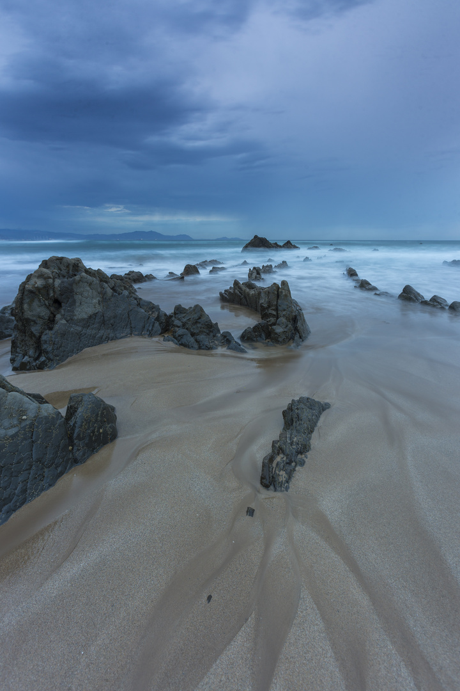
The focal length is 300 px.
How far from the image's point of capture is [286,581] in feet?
5.28

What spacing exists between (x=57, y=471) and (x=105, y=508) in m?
0.54

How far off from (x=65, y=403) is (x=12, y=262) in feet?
97.3

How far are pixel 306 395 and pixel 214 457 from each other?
5.13 ft

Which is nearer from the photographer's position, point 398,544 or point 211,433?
point 398,544

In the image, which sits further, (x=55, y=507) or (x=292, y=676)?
(x=55, y=507)

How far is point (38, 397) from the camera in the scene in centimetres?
304

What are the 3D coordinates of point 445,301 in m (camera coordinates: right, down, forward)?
(6.88, -1.42, 9.59)

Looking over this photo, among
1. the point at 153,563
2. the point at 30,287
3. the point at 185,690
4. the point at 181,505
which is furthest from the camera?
the point at 30,287

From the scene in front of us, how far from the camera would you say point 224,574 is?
5.42 feet

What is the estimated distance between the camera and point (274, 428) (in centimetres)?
294

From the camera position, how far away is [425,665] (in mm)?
1284

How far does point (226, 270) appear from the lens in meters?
21.2

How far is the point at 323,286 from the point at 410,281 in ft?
15.7

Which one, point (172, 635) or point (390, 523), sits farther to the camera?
point (390, 523)

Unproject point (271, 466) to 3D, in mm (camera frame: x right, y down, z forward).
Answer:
(322, 928, 2316)

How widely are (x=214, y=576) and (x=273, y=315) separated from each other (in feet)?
16.5

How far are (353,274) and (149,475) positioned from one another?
17831 mm

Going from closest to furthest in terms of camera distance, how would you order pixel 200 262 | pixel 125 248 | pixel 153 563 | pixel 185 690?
pixel 185 690 < pixel 153 563 < pixel 200 262 < pixel 125 248

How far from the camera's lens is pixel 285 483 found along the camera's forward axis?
7.36ft

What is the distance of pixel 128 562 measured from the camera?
1740 millimetres

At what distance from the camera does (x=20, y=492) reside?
2.10 metres

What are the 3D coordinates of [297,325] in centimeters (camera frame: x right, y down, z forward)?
(135, -39, 601)
